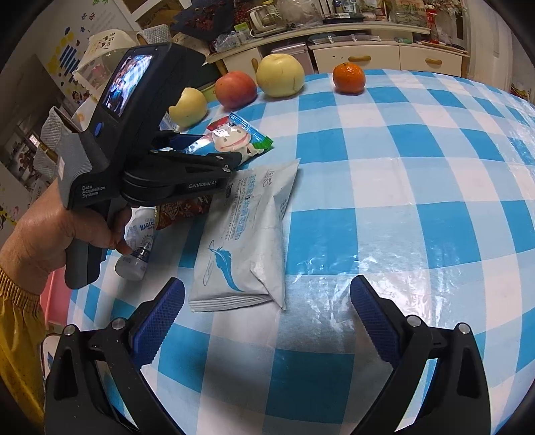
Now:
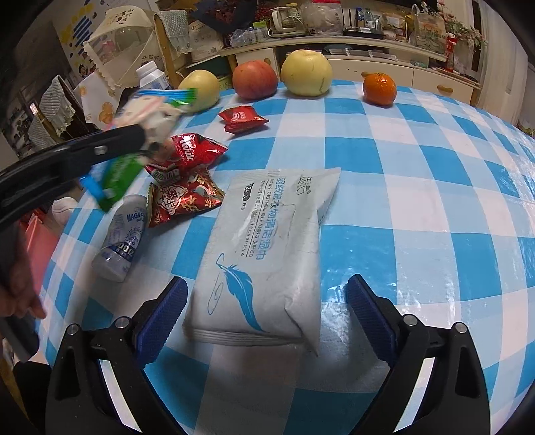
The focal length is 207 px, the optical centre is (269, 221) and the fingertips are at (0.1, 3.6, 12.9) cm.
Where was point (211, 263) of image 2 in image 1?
[205, 249]
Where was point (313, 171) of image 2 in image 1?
[279, 166]
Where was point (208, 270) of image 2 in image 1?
[203, 255]
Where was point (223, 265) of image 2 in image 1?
[213, 249]
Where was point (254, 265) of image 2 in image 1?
[233, 244]
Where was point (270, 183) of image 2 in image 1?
[244, 181]
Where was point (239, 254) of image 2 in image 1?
[223, 239]
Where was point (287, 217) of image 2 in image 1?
[255, 205]
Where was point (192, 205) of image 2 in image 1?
[188, 212]
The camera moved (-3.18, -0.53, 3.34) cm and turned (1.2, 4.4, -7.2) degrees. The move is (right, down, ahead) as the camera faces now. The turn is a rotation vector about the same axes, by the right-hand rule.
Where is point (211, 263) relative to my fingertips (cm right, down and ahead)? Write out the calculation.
Same point in image 1: (205, 249)
Lens distortion: small
With the camera's turn undone = (205, 249) rotated by (-1.2, -4.4, 7.2) degrees = (184, 245)
Parallax in x = 184 - 211 = -27 px
Pixels from centre = 184 - 269 = -85 px
Depth = (focal length × move right - pixels from centre × move ahead) / parallax = (207 × (-3.18) - (-85) × 3.34) / (-27) = (-658.26 - (-283.9)) / (-27) = -374.36 / (-27) = 13.9 cm
Right of the camera = (x - centre x) × depth / focal length = (211 - 269) × 13.9 / 207 = -3.9 cm
Down from the camera = (y - centre y) × depth / focal length = (263 - 221) × 13.9 / 207 = 2.8 cm
Offset = (right, down, depth) - fingertips = (-3.9, 2.8, 13.9) - (0.1, 3.6, 12.9) = (-4.0, -0.8, 1.0) cm
Between the fingers? maybe
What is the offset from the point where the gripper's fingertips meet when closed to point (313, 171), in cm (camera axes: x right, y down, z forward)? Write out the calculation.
Same point in image 1: (279, 166)
Lens distortion: small
With the camera's turn undone = (279, 166) rotated by (-1.2, -4.4, 7.2) degrees = (270, 171)
Parallax in x = 270 - 313 = -43 px
Pixels from centre = 270 - 269 = 1 px
Depth = (focal length × move right - pixels from centre × move ahead) / parallax = (207 × (-3.18) - 1 × 3.34) / (-43) = (-658.26 - 3.34) / (-43) = -661.6 / (-43) = 15.4 cm
Right of the camera ≈ 3.4 cm
Down from the camera ≈ -3.9 cm
Offset = (right, down, depth) - fingertips = (3.4, -3.9, 15.4) - (0.1, 3.6, 12.9) = (3.3, -7.5, 2.5) cm
Between the fingers? no
